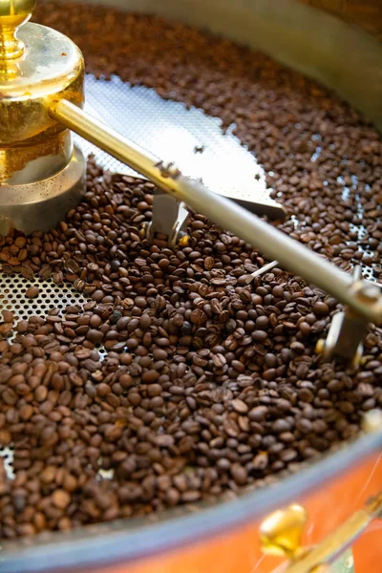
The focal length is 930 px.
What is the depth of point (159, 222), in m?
0.720
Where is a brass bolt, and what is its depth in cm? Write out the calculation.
Position in the image: (284, 532)
Opposite edges: (271, 554), (298, 505)
Apparent span = √((298 - 271)² + (554 - 505)²) = 56 px
Actual span ≈ 3.0 cm
Distance = focal length · actual span / apparent span = 930 · 3.0 / 56 = 49.8 cm
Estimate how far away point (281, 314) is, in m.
0.674
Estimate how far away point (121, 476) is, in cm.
58.7
